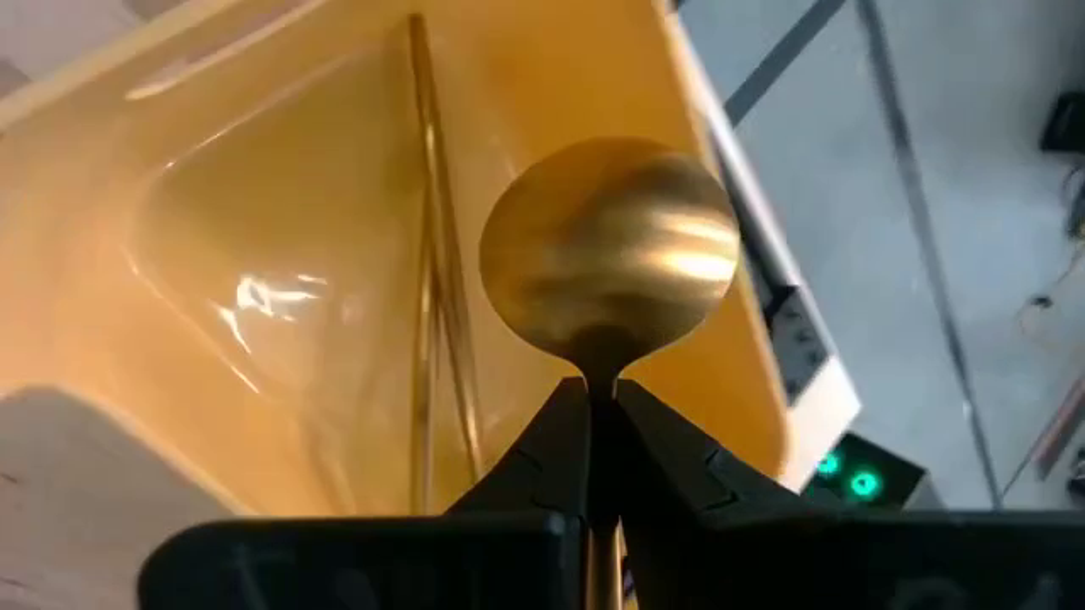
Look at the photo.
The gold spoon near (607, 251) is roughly 44mm across.
